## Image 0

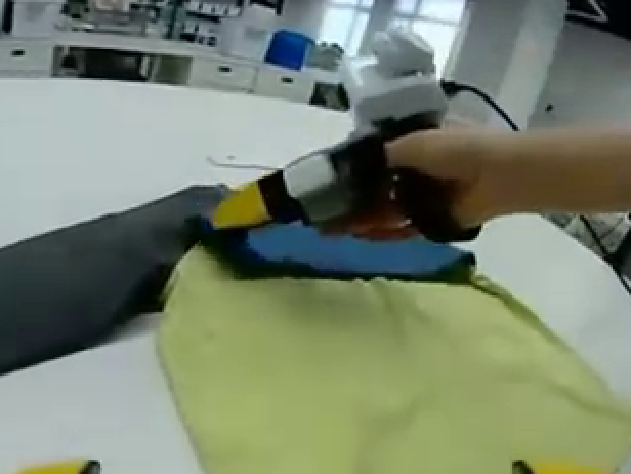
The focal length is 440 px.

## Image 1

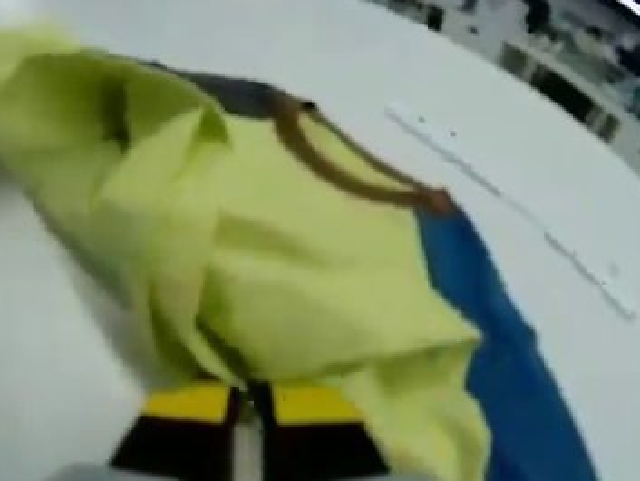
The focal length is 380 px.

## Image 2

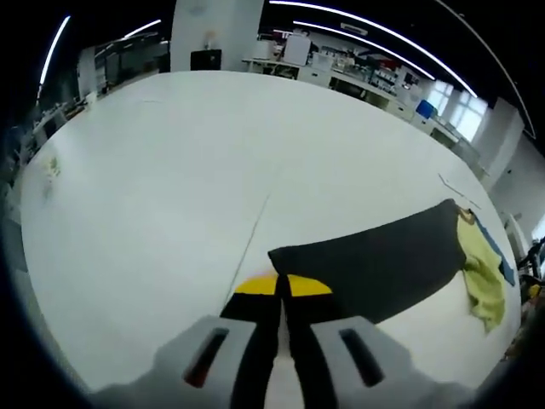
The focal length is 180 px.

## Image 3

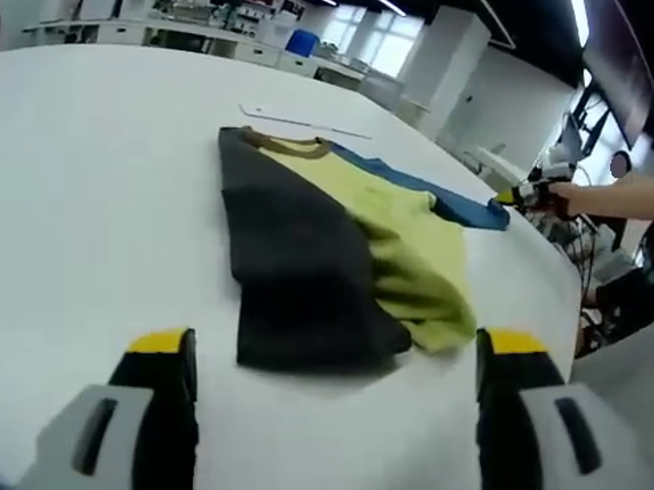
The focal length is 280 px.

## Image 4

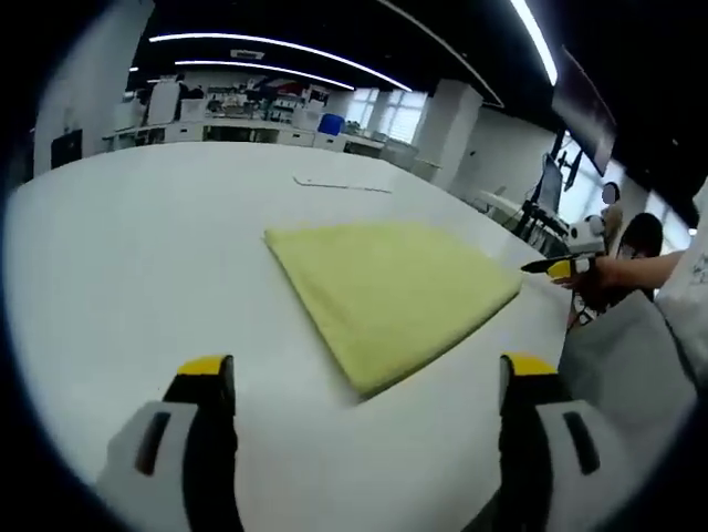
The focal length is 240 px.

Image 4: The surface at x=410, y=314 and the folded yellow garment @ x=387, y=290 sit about 3.9 cm from each other.
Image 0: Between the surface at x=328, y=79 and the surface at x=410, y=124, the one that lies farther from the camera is the surface at x=328, y=79.
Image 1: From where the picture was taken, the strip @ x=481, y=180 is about 30.6 cm away.
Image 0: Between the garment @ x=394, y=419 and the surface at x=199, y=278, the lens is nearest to the garment @ x=394, y=419.
